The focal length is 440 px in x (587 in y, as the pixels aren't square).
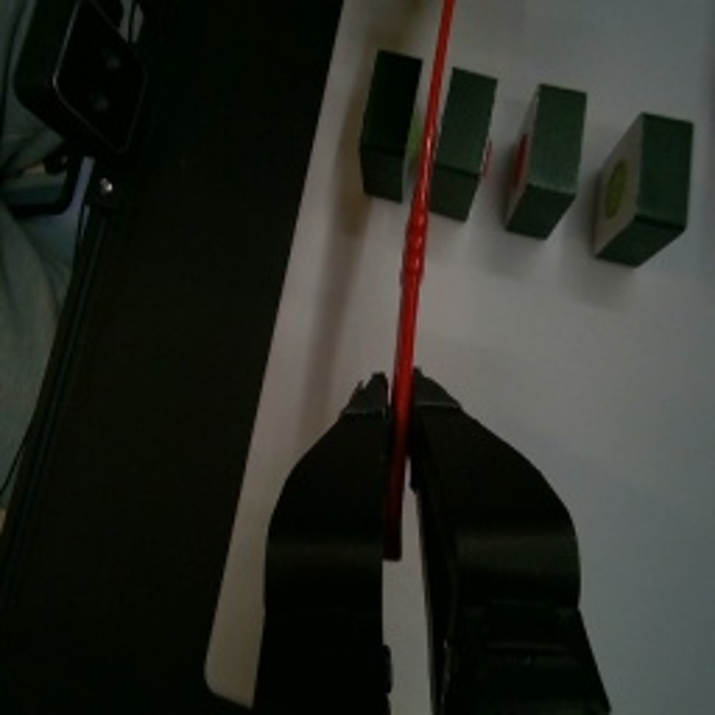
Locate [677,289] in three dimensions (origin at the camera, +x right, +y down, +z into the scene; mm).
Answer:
(153, -25, 209)

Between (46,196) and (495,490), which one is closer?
(495,490)

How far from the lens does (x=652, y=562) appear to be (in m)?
0.195

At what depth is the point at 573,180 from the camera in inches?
7.18

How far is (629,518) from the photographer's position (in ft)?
0.648

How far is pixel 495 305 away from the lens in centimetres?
21.4

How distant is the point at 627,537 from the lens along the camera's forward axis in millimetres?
197

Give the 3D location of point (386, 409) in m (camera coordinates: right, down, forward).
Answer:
(0.007, 0.011, 0.122)

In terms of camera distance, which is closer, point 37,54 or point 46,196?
point 37,54

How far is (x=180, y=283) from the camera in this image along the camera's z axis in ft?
0.741

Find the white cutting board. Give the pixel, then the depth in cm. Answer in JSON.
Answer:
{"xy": [557, 423], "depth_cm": 20.5}

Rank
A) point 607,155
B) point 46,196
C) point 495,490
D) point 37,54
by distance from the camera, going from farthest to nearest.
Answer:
point 46,196
point 607,155
point 37,54
point 495,490

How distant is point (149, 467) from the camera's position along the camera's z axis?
8.47 inches

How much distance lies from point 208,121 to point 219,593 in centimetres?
18.3

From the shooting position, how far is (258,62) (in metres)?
0.239

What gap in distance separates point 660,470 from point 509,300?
0.090m

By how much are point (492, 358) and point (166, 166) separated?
0.188 meters

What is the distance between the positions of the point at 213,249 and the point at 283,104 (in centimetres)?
7.0
